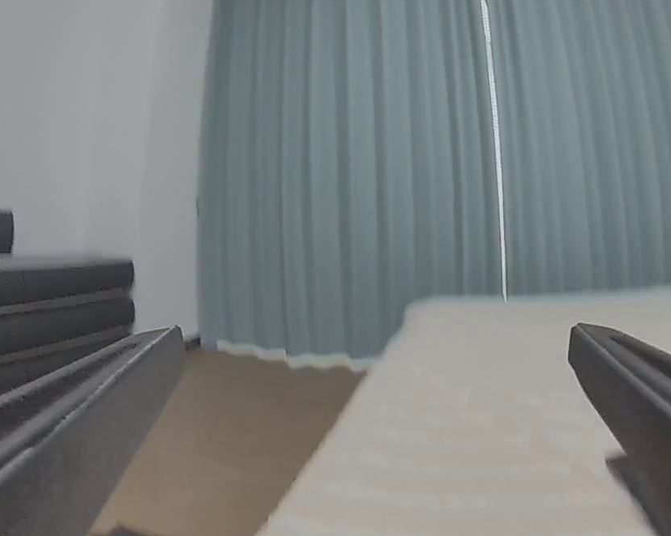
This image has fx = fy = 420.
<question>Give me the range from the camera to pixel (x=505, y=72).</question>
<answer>69.1in.</answer>
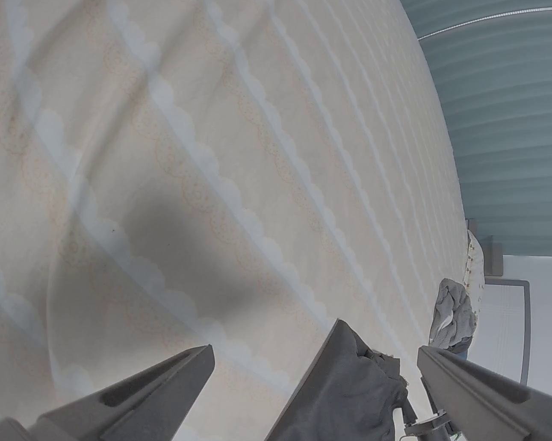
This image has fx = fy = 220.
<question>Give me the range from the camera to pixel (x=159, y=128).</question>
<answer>5.2in.</answer>
